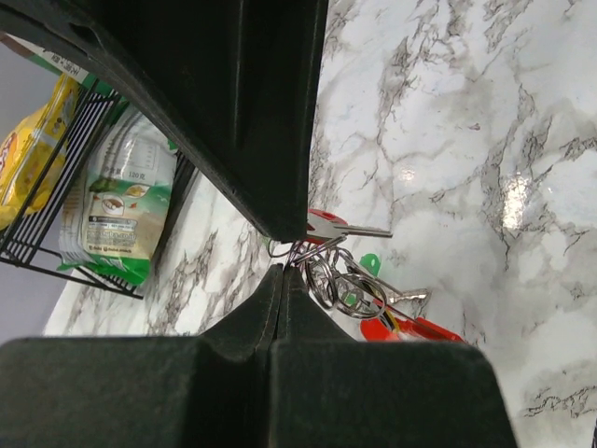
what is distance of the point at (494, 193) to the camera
approximately 27.8 cm
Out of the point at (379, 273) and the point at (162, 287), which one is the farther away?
the point at (162, 287)
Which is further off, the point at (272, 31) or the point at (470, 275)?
the point at (470, 275)
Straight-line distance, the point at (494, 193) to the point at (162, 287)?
approximately 39.1 cm
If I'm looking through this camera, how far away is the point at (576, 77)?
approximately 27.7 cm
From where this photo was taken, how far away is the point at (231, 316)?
approximately 9.3 cm
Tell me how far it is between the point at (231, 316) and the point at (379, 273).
approximately 23.0 cm
